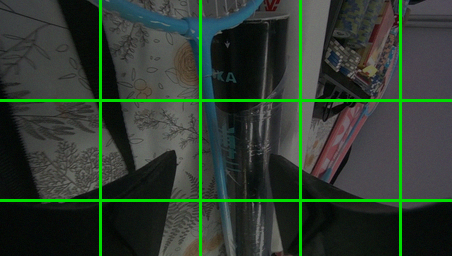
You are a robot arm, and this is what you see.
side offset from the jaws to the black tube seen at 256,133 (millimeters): 27 to the right
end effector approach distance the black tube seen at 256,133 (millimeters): 45
